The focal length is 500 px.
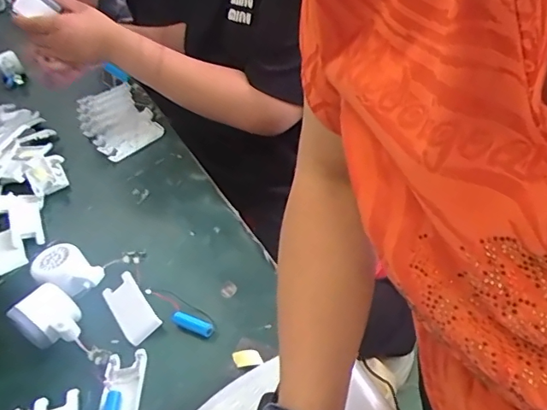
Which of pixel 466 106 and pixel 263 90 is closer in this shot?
pixel 466 106

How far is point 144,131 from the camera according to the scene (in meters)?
0.93

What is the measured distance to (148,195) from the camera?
0.79 m

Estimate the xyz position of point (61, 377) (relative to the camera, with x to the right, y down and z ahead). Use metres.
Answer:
(-0.222, 0.184, 0.554)

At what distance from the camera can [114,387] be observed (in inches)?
20.85

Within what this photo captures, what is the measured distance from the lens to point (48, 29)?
0.82 metres

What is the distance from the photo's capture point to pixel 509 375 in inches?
7.95

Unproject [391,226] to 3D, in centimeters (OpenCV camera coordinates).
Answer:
(5.9, 1.1, 24.3)

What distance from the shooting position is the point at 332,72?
257 millimetres

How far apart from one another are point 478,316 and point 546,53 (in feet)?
0.39

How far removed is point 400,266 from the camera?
23.8 centimetres

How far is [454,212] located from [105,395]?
44.7 centimetres

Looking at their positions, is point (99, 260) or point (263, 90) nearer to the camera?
point (99, 260)

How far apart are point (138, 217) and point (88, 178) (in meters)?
0.18

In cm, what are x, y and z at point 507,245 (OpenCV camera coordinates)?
(9.9, 1.7, 20.0)

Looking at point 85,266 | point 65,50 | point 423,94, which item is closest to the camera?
point 423,94

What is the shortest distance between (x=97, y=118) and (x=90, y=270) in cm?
43.9

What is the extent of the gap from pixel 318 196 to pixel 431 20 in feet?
0.53

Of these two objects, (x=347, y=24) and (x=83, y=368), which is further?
(x=83, y=368)

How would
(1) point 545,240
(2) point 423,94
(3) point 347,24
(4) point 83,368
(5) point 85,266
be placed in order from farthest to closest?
(5) point 85,266 → (4) point 83,368 → (3) point 347,24 → (2) point 423,94 → (1) point 545,240

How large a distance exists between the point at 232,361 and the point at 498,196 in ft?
1.28

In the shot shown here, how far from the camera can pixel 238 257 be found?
63.6 centimetres

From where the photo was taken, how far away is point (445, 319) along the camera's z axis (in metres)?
0.22
